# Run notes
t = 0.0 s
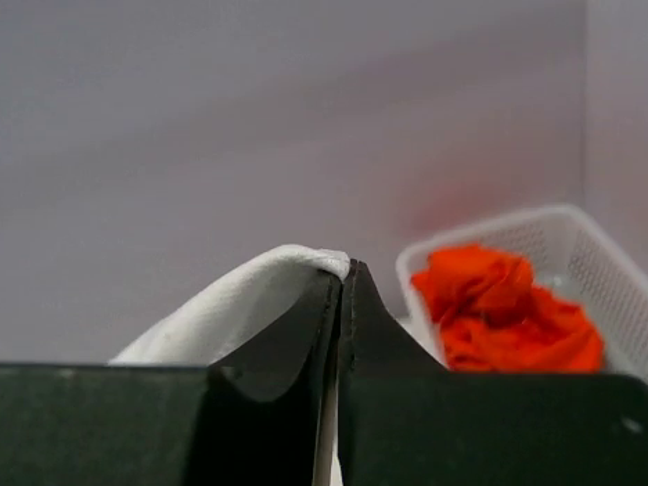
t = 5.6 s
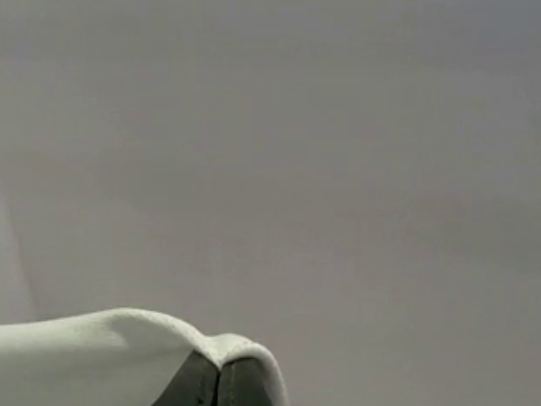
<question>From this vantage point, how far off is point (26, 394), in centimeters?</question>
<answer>23.4 centimeters</answer>
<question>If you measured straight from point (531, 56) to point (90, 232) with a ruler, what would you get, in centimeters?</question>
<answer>64.0 centimeters</answer>
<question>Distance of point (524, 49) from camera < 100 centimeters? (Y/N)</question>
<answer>Y</answer>
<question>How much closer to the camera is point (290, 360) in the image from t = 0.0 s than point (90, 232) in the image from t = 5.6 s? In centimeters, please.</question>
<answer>90.4 centimeters</answer>
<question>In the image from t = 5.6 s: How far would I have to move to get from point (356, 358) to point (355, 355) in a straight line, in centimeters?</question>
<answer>0.5 centimeters</answer>
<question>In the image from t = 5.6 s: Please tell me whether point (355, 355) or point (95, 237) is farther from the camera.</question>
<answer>Point (95, 237)</answer>
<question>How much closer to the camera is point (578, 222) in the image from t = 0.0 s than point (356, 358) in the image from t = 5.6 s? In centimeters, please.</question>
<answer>14.3 centimeters</answer>
